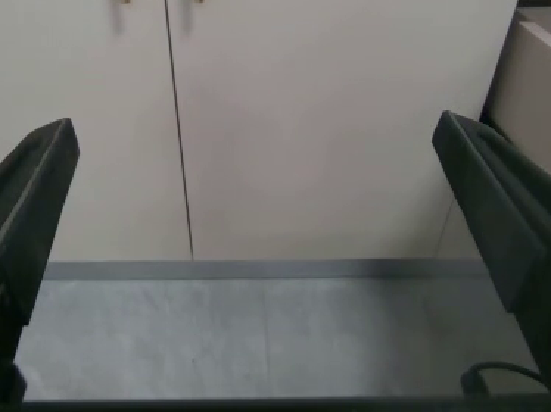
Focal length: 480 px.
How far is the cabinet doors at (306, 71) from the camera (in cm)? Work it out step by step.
Actual size ≈ 41.3 cm
Endpoints: (176, 71), (491, 71)
Apparent size = 491 − 176 = 315 px
Distance = focal length × actual size / apparent size = 480 × 41.3 / 315 = 62.9 cm
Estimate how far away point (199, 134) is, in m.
0.685
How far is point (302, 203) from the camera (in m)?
0.770
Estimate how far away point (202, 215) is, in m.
0.787
